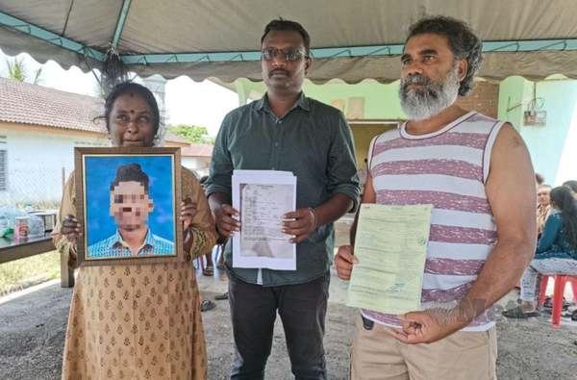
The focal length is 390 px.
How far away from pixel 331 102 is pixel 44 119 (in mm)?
11782

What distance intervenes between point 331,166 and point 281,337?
102 inches

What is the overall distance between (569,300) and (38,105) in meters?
20.4

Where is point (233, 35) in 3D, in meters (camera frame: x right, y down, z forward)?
(-0.50, -1.41, 3.58)

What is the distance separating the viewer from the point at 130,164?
61.8 inches

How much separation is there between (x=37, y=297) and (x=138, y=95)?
4.97 m

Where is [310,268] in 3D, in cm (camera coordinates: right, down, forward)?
(12, 43, 212)

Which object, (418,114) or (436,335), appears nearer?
(436,335)

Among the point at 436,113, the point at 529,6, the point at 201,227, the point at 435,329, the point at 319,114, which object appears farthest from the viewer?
the point at 529,6

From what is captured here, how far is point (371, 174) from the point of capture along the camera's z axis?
165 centimetres

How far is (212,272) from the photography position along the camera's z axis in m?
6.66

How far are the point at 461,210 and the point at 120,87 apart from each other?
4.84 feet

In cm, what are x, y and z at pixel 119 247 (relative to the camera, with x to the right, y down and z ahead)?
(-67, 23, 156)

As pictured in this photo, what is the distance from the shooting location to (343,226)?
1112 centimetres

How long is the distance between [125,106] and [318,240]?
118 cm

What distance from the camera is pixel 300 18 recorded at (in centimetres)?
342

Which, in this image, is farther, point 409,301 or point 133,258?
point 133,258

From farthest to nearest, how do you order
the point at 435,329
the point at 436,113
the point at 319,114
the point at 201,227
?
the point at 319,114, the point at 201,227, the point at 436,113, the point at 435,329

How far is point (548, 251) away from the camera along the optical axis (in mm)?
5129

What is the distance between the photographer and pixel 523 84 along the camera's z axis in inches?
309

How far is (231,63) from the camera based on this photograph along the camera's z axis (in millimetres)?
3850

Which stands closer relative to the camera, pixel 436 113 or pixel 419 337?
pixel 419 337

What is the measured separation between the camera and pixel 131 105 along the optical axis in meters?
1.67
